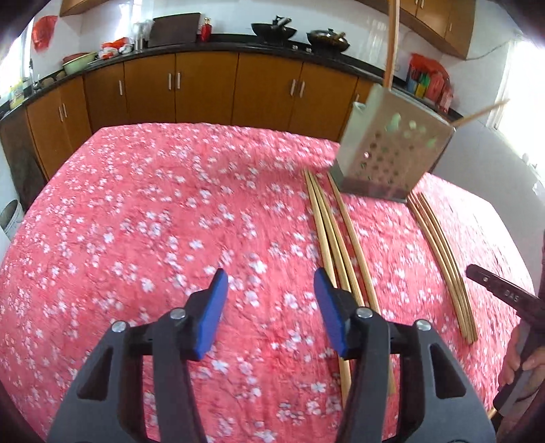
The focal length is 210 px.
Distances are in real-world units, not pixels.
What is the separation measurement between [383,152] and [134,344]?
0.885 feet

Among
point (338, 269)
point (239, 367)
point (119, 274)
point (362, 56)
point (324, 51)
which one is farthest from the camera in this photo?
point (362, 56)

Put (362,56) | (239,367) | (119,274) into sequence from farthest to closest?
(362,56) > (119,274) > (239,367)

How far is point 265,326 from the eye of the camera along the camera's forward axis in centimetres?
13.4

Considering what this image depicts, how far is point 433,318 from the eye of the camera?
0.493 feet

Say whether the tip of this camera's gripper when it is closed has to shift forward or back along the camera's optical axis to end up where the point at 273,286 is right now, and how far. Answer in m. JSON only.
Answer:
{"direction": "forward", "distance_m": 0.026}

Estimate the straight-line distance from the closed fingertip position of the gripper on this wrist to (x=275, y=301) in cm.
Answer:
3.0

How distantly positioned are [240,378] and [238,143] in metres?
0.282

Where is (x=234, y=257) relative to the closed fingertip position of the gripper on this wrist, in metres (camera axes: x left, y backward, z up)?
(0.030, -0.037, 0.006)

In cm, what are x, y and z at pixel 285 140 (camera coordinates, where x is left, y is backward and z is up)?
(-2.2, -31.8, 13.1)

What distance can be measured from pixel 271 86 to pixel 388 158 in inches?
44.38

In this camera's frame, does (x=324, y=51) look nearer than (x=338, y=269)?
No

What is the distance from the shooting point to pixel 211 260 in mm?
161

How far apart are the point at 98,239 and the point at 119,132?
0.243 m

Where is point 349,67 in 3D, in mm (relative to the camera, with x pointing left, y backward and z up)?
(-476, -963, 950)

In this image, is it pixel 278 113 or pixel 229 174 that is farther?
pixel 278 113

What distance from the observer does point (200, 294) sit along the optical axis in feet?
0.299

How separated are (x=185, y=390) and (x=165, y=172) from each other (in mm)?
235

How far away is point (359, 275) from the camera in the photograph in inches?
6.90

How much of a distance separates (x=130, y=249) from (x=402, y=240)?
28.7 centimetres

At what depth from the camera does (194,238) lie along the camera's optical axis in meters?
0.171

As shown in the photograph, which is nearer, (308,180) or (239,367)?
(239,367)

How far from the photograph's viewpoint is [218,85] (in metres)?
1.018

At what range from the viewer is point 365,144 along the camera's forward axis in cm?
20.3

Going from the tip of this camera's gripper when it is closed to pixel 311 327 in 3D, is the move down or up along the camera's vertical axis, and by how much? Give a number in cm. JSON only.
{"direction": "down", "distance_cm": 4.2}

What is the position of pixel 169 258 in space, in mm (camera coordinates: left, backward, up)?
(83, -154, -29)

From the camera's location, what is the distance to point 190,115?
1.143 meters
